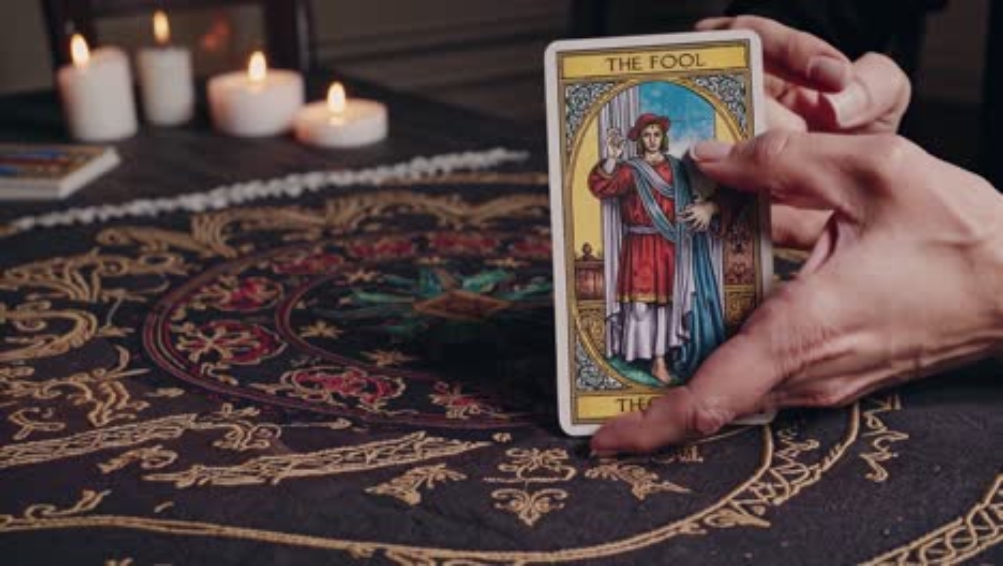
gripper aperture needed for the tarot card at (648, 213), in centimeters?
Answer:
It measures about 6.6 cm.
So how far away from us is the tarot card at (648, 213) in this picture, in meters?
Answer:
I'd estimate 0.589 m.
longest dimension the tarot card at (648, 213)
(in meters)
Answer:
Estimated 0.114 m.
